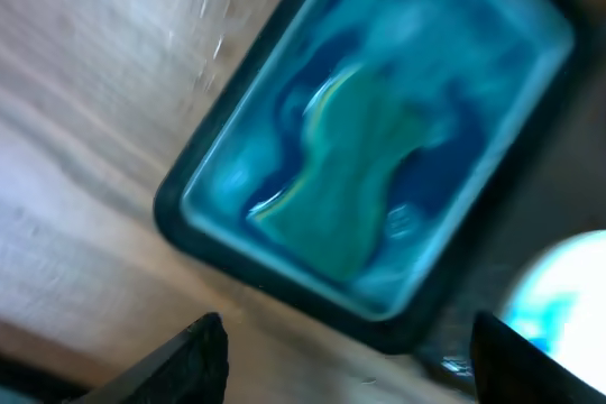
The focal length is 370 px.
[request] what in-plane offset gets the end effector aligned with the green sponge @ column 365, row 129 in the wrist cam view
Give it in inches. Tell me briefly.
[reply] The move is 0.4 in to the right and 0.3 in up.
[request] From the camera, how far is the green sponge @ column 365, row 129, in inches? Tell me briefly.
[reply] It's roughly 9.6 in from the lens.
